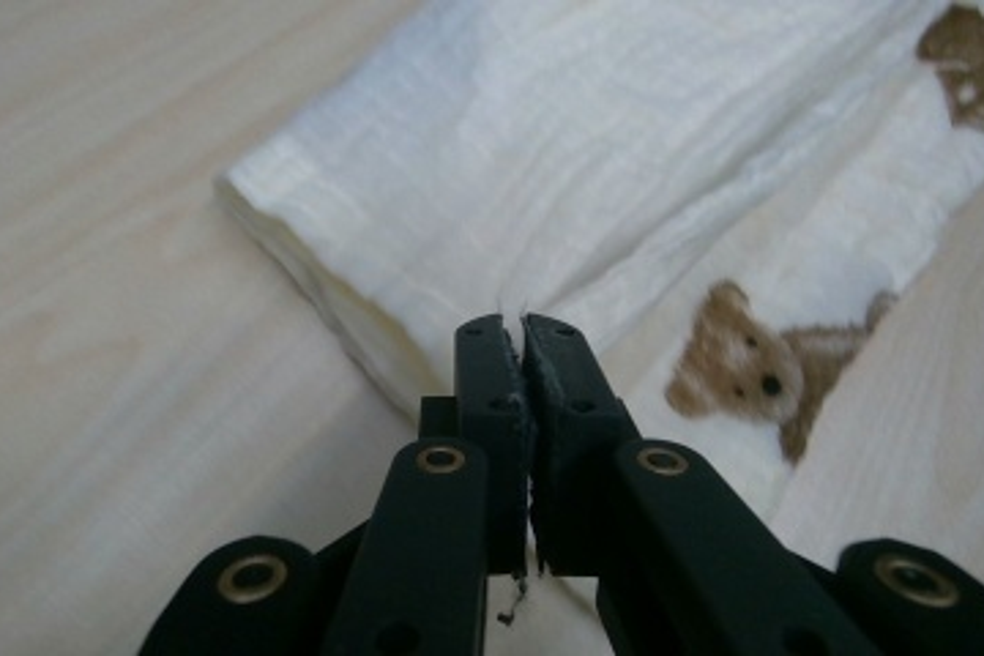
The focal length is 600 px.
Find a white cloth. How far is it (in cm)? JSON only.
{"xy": [572, 157], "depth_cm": 16.9}
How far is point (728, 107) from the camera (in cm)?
18.1
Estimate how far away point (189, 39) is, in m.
0.178
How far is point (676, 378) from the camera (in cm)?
14.3
